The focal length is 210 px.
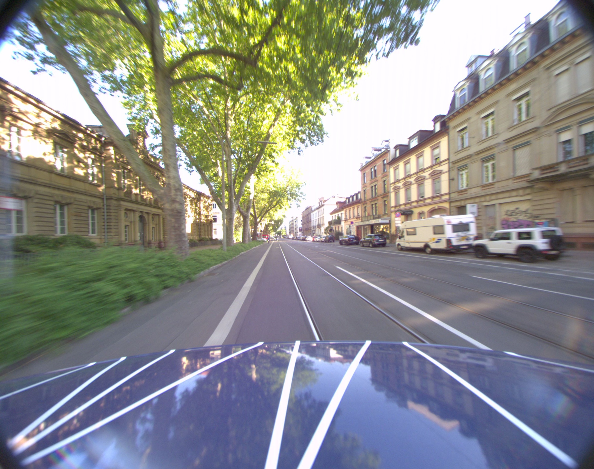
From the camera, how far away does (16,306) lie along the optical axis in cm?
298

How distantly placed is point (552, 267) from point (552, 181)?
6921 millimetres

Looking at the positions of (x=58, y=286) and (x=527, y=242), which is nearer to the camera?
(x=58, y=286)

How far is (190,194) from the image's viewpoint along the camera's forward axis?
36.7 meters

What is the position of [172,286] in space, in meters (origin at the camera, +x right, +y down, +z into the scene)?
(-3.77, 1.48, 6.26)

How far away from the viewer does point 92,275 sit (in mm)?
4268

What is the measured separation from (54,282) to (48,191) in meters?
15.9

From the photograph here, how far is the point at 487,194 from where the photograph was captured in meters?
17.4

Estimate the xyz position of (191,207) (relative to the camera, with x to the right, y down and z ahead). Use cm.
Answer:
(-1926, -530, 3758)

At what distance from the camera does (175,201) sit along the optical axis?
8478 millimetres

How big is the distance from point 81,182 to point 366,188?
128 feet

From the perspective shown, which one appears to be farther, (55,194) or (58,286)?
(55,194)

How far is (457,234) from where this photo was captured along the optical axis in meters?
14.2

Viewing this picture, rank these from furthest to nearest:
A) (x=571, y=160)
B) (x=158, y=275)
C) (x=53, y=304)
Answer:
(x=571, y=160), (x=158, y=275), (x=53, y=304)

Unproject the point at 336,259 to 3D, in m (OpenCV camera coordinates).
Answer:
(2.54, 1.52, 13.99)

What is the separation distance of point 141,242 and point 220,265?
16.2 meters

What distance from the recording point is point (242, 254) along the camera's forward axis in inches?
751

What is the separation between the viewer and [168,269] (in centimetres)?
663

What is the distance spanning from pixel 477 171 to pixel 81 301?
25.7 metres

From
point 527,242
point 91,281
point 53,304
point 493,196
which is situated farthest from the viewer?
point 493,196

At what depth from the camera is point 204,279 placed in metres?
8.89

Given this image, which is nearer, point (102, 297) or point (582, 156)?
point (102, 297)

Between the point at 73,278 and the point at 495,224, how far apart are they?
2467 centimetres
